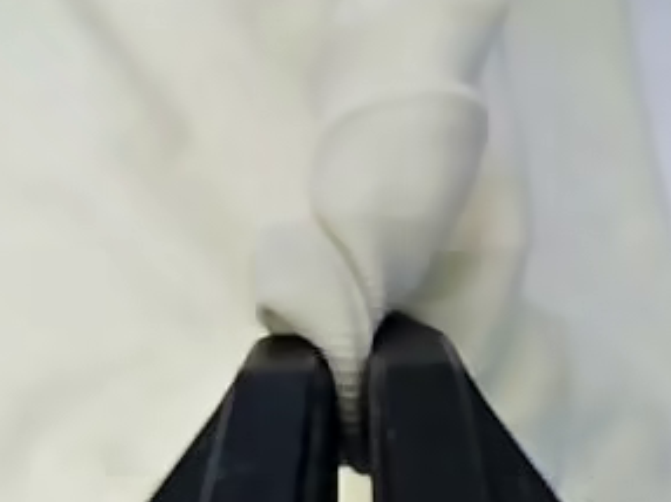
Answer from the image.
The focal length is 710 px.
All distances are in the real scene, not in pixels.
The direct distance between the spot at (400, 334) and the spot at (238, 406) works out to 2 cm.
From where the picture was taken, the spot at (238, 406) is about 7 cm away.
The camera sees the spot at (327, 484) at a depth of 7 cm.
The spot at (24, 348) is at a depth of 21 cm.
